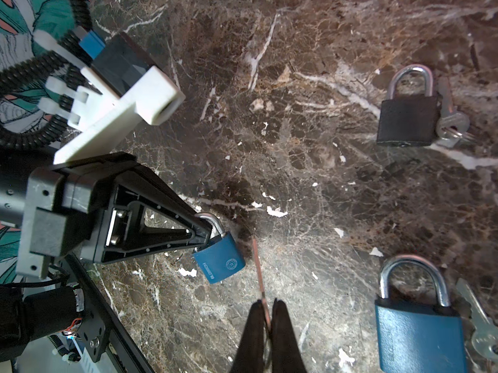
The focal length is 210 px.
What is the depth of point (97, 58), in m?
0.13
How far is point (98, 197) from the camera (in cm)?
13.2
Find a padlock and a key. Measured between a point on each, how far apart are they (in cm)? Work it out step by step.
Padlock: at (220, 262), depth ~ 18.5 cm
Key: at (259, 271), depth ~ 19.5 cm
Gap in the image plane ~ 3.6 cm
Depth gap = 19.5 - 18.5 = 1.0 cm
Distance = sqrt(gap in the image plane**2 + depth gap**2) = sqrt(3.6**2 + 1.0**2) = 3.7 cm
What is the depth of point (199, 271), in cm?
23.8
